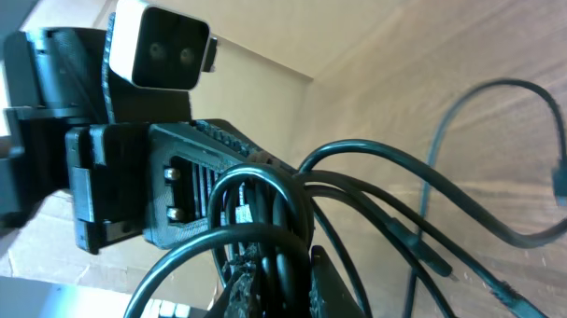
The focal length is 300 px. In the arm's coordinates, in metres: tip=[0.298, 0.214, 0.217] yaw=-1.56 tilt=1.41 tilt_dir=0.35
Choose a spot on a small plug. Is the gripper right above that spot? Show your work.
Small plug: at (565, 176)
Spot straight below the gripper: right of the picture
Gap right in the picture ~ 0.009 m (measured parallel to the ground, though from here the point appears left of the landing spot)
Gap up in the picture ~ 0.111 m
Picture right, in the arm's axes = (cos(yaw), sin(yaw)) = (cos(-1.56), sin(-1.56)) = (0.011, -1.000)
Picture up, in the arm's axes = (-sin(yaw), cos(yaw)) = (1.000, 0.011)
Move = gap right * picture right + gap up * picture up = 0.009 * (0.011, -1.000) + 0.111 * (1.000, 0.011) = (0.111, -0.008) m
New position = tip + move = (0.298, 0.214) + (0.111, -0.008) = (0.409, 0.206) m
Distance to move = sqrt(0.111**2 + (-0.008)**2) = 0.111 m
Lined up (within 0.02 m)? 0.111 >= 0.02, so no
